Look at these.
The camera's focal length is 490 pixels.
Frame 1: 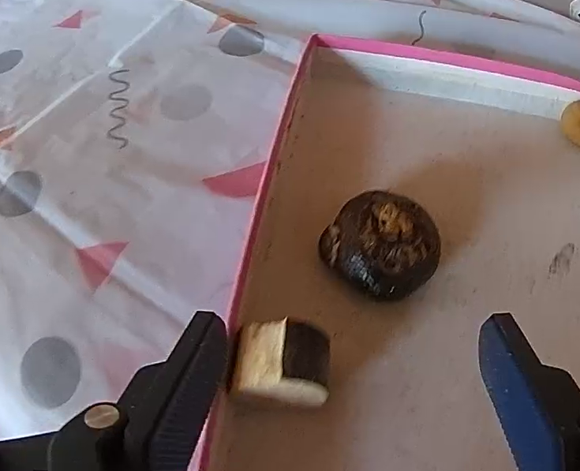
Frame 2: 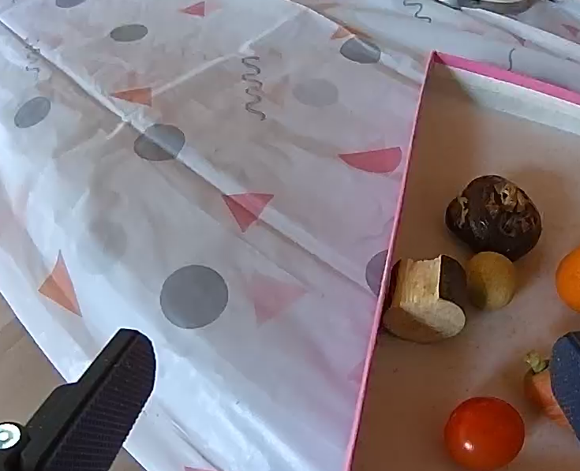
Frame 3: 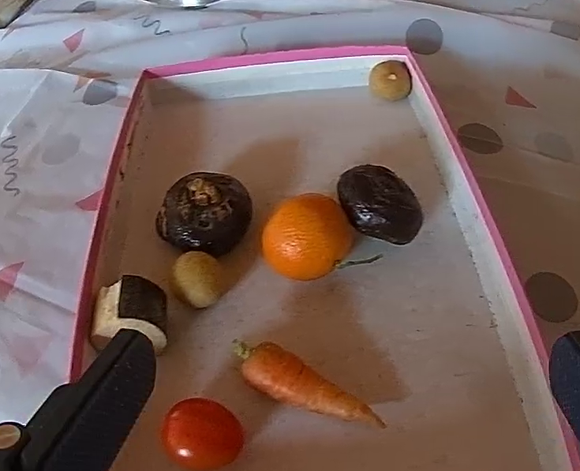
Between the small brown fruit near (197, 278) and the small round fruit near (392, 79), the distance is 18 cm.
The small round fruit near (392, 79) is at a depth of 30 cm.
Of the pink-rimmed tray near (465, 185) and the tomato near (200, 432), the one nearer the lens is the tomato.
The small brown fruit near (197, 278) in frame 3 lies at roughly 21 cm from the camera.
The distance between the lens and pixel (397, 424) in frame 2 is 18 cm.
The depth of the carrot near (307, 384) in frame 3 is 18 cm.
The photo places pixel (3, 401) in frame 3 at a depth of 20 cm.
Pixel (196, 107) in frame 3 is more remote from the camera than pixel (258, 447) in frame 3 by 14 cm.
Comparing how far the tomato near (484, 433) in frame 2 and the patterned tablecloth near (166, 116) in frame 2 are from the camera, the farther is the patterned tablecloth.
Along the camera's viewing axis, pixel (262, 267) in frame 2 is 22 cm out.
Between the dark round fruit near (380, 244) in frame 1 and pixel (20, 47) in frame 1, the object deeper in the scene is pixel (20, 47) in frame 1.
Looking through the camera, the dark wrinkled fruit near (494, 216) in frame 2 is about 21 cm away.
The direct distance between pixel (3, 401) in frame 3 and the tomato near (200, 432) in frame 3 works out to 11 cm.
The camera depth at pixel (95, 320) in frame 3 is 20 cm.
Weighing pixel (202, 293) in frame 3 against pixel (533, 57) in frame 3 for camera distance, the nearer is pixel (202, 293) in frame 3.
